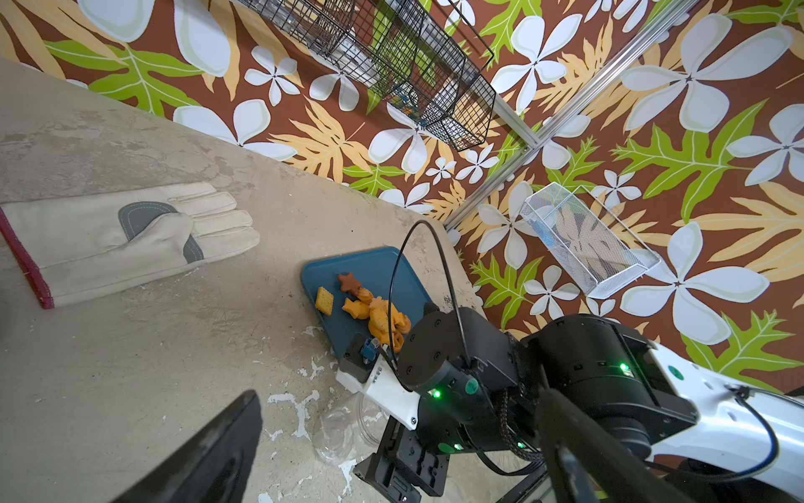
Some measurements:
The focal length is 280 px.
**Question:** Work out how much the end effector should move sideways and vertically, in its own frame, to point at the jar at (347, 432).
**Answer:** left 0.075 m, down 0.317 m

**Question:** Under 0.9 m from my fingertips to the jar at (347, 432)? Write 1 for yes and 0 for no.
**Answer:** 1

